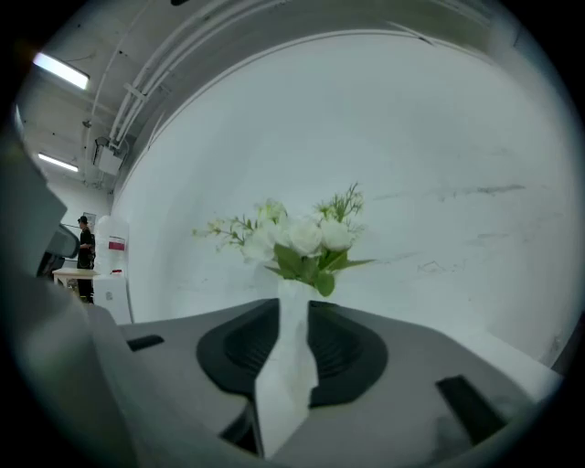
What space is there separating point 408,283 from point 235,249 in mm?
368

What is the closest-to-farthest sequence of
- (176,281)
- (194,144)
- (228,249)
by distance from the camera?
(228,249) < (176,281) < (194,144)

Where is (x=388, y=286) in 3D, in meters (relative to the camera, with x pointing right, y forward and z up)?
(0.166, 0.203, -0.094)

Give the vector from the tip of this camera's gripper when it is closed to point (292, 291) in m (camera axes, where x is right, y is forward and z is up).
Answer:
(0.006, 0.153, -0.062)

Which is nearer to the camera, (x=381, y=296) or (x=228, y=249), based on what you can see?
(x=381, y=296)

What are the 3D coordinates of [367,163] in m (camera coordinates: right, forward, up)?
(0.154, 0.247, 0.144)

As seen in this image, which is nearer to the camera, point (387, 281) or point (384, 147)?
point (387, 281)

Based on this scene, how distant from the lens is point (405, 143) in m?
0.22

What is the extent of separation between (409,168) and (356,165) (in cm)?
11.4

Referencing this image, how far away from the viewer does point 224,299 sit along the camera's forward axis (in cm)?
31.0

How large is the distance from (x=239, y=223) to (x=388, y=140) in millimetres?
401

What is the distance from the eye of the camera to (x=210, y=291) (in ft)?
1.08

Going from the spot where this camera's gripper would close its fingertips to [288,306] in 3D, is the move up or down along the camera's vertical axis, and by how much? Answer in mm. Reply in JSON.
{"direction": "down", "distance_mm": 95}

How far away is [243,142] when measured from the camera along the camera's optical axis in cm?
38.3

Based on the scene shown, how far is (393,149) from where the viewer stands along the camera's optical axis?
23.1 centimetres

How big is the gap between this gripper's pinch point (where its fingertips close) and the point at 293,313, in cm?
18.0

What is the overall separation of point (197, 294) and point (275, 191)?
14.76 inches

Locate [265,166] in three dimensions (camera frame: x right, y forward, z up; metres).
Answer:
(-0.072, 0.332, 0.170)

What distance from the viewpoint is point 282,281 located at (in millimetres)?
269

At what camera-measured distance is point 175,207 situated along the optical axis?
466mm

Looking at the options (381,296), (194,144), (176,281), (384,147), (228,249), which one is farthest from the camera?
(194,144)

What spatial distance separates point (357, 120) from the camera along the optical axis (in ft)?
0.88

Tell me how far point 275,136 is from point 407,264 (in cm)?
43.4

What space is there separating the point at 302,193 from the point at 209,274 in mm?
323

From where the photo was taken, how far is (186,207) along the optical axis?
1.421ft

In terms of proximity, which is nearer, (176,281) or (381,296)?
(381,296)

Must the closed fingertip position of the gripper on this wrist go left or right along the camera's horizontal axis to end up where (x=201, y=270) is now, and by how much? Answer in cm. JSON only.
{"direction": "left", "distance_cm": 26.1}
